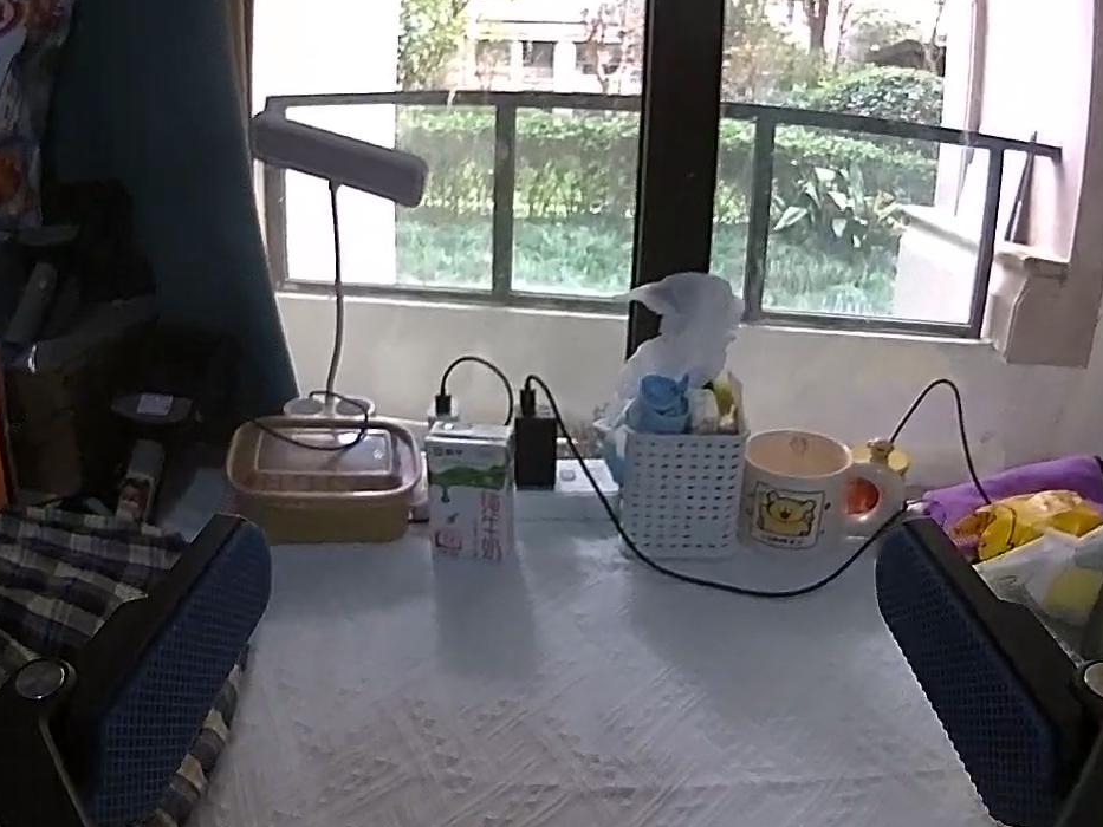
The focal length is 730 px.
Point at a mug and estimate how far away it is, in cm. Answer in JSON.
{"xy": [806, 484], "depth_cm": 55.0}
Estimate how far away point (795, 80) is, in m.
1.983
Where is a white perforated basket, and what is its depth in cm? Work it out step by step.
Position in the image: (682, 484)
Edges: (621, 494), (740, 497)
Span in pixels = sqrt((740 - 621)^2 + (497 - 494)^2) = 119 px
Physical span: about 9.6 cm
Distance from the camera = focal length * physical span / span in pixels = 730 * 9.6 / 119 = 58.9 cm
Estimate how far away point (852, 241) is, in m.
2.127
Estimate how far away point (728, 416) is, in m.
0.553
